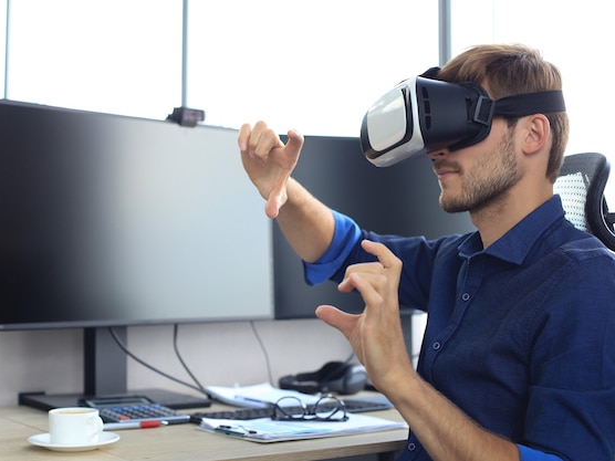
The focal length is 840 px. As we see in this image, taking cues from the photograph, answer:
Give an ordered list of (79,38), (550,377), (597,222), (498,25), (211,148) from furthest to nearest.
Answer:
(79,38)
(498,25)
(211,148)
(597,222)
(550,377)

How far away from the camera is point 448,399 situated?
117cm

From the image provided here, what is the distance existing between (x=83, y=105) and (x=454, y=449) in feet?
11.4

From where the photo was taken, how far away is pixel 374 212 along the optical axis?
1981mm

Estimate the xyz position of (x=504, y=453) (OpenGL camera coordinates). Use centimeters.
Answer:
(24, -28, -104)

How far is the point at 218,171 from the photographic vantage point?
183cm

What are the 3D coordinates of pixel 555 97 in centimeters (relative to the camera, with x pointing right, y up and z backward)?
(38, 20, -130)

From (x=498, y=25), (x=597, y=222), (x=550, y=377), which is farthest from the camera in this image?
(x=498, y=25)

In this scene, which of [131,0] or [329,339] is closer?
[329,339]

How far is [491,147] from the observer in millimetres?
1279

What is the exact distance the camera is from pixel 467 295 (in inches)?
50.8

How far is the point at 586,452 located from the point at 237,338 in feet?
3.42

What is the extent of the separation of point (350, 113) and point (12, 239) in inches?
109

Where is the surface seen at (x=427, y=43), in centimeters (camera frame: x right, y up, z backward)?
(45, 70, -315)

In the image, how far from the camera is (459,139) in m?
1.25

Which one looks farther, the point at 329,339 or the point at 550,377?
the point at 329,339

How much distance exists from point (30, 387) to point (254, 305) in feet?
1.62

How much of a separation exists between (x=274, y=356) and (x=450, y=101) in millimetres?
964

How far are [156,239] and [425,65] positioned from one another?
173cm

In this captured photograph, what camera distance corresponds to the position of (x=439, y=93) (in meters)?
1.22

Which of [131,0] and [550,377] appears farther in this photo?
[131,0]

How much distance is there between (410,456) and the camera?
50.2 inches

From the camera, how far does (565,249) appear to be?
1204 mm
